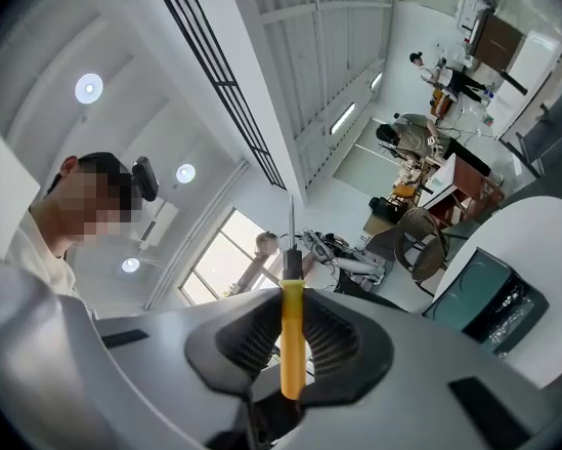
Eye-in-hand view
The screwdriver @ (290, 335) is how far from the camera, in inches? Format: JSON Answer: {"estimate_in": 4.1}
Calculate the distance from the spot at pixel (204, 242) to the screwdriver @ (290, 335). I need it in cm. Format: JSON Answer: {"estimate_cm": 594.3}
